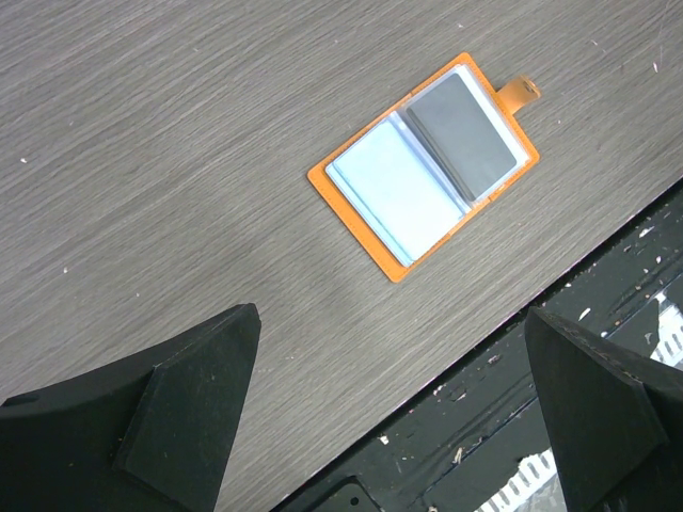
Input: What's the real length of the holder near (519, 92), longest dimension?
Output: approx. 17.9 centimetres
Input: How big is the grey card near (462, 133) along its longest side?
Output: approx. 8.7 centimetres
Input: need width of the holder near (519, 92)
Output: approx. 10.2 centimetres
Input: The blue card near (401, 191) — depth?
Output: approx. 34.2 centimetres
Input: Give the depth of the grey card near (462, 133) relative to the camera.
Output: approx. 35.0 centimetres
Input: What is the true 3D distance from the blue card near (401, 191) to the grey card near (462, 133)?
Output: approx. 6.5 centimetres
